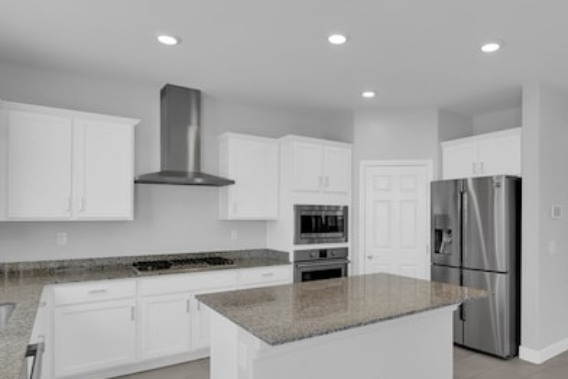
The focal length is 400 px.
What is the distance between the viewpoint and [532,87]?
11.5 ft

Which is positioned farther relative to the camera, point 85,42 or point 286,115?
point 286,115

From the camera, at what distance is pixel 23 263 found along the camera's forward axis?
12.3 feet

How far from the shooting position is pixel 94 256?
4.00 meters

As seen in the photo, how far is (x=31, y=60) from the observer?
368cm

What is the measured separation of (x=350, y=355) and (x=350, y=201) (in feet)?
8.73

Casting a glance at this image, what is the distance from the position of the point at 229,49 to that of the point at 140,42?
2.05 ft

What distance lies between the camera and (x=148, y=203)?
425cm

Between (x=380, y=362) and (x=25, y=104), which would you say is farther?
(x=25, y=104)

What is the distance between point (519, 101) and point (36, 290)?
4.73m

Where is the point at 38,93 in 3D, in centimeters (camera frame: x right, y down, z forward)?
(-208, -81, 389)

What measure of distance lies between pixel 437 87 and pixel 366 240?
6.15ft

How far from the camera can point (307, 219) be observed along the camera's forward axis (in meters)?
4.44

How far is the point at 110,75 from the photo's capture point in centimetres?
400

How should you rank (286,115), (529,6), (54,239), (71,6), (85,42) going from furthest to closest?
(286,115) > (54,239) > (85,42) > (71,6) > (529,6)

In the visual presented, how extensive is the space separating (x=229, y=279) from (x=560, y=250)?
10.9 feet

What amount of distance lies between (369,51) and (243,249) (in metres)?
2.62

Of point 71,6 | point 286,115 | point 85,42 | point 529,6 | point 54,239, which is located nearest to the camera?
point 529,6

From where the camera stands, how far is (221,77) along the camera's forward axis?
12.8 feet

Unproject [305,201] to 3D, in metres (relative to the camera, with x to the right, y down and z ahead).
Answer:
(0.27, 0.15, 4.45)

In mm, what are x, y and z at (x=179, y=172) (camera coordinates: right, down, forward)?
(-993, -149, 4178)

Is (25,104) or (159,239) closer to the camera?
(25,104)

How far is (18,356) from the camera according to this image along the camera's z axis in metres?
1.59
